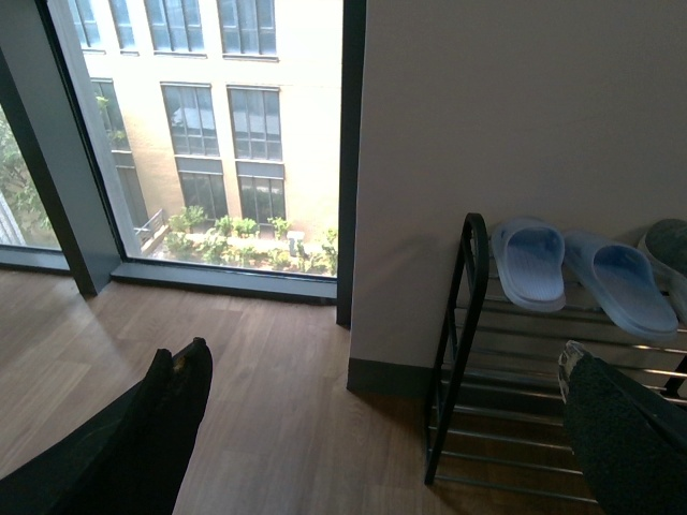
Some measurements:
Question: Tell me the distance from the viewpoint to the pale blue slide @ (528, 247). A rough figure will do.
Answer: 0.62 m

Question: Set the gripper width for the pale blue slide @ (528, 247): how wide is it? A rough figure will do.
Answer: 0.09 m

